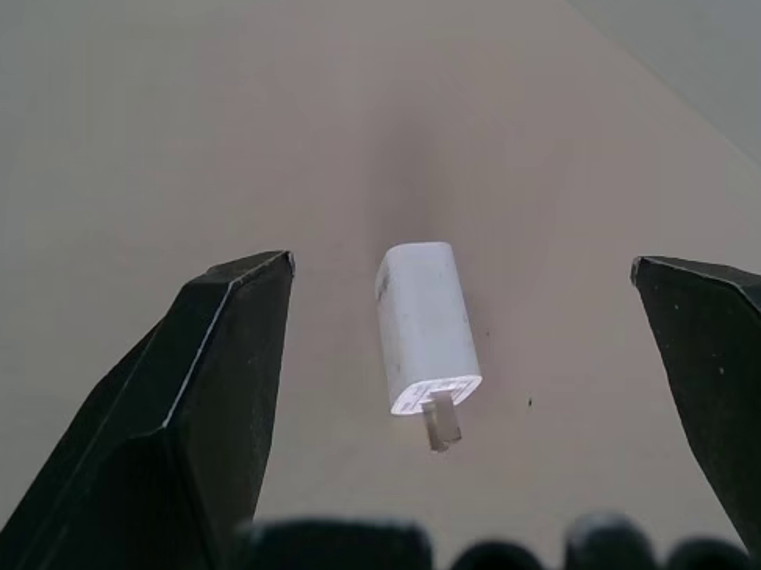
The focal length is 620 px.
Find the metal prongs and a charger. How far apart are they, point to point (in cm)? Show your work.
Metal prongs: pixel (441, 420), depth: about 19.5 cm
Charger: pixel (428, 328), depth: about 18.9 cm
Gap in the image plane: about 3.1 cm
Depth gap = 19.5 - 18.9 = 0.6 cm
Distance = sqrt(gap in the image plane^2 + depth gap^2) = sqrt(3.1^2 + 0.6^2) = 3.2 cm
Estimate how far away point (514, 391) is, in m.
0.20
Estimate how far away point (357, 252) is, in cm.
22.6
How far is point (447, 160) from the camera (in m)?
0.25
